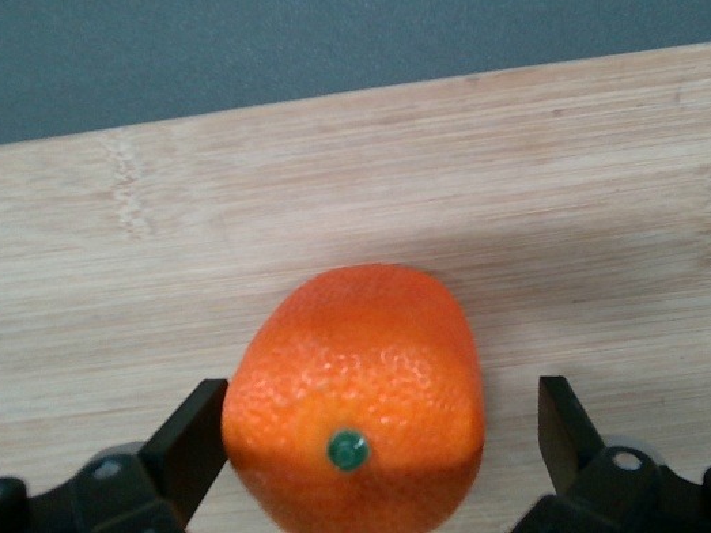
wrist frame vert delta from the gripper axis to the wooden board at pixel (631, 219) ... 0.06 meters up
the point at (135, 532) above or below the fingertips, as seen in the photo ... Below
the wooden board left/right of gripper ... Right
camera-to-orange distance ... 0.11 meters
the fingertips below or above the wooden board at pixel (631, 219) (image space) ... Below
